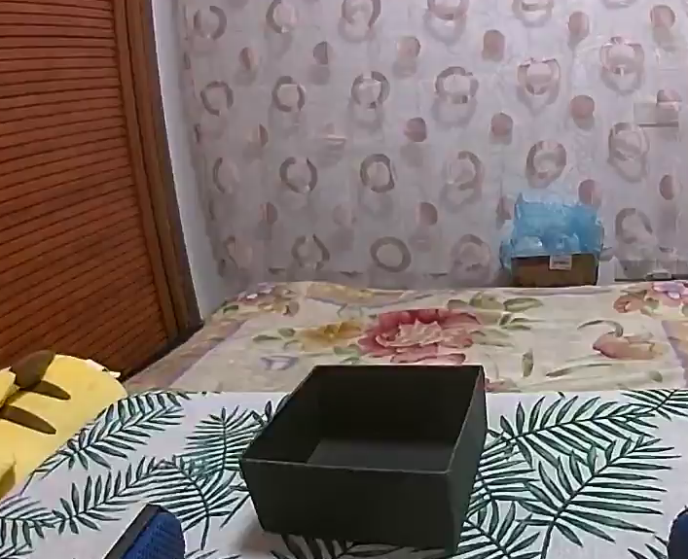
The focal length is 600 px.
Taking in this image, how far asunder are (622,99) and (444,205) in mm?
785

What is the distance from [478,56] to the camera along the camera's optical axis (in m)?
2.064

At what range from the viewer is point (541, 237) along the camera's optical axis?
6.834ft

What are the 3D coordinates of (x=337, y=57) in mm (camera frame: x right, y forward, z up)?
(-44, 2203, 853)

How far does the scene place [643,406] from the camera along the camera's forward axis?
0.408m

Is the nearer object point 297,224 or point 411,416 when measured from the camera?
point 411,416

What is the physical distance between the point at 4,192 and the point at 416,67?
5.120 ft

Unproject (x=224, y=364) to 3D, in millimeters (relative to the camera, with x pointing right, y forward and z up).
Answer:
(-258, 1262, -176)

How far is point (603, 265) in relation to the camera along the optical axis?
210.9 centimetres

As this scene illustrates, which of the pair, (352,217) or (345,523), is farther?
(352,217)

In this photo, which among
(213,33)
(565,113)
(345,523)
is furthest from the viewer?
(213,33)

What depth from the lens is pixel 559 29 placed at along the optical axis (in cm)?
194.9

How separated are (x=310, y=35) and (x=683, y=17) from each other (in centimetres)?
139.2

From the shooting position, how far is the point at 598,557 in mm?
279

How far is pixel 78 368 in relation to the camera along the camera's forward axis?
85.2cm

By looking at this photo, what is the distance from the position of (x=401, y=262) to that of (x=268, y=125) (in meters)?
0.769

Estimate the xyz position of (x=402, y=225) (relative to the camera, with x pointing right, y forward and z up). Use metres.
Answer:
(0.223, 2.312, 0.212)

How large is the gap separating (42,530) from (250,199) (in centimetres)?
214.3

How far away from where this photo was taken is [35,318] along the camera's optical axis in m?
1.102

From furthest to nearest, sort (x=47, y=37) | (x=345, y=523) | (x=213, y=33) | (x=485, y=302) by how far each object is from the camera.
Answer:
(x=213, y=33) → (x=485, y=302) → (x=47, y=37) → (x=345, y=523)

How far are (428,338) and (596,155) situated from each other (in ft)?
3.851

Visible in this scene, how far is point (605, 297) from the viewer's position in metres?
1.376

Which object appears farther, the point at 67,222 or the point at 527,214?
the point at 527,214
